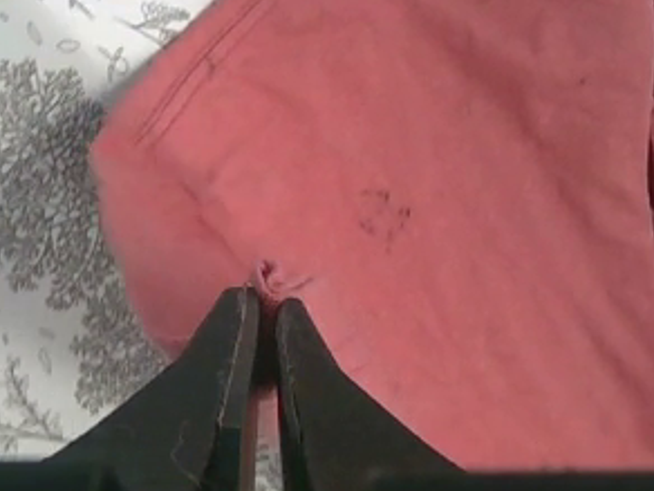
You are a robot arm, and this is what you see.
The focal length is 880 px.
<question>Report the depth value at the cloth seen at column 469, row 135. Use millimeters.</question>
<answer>401 millimeters</answer>
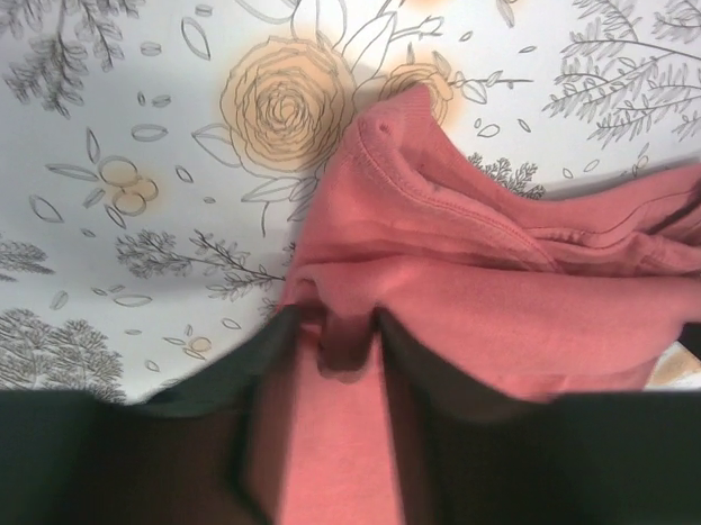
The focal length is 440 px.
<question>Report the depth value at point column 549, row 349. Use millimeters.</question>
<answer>166 millimeters</answer>
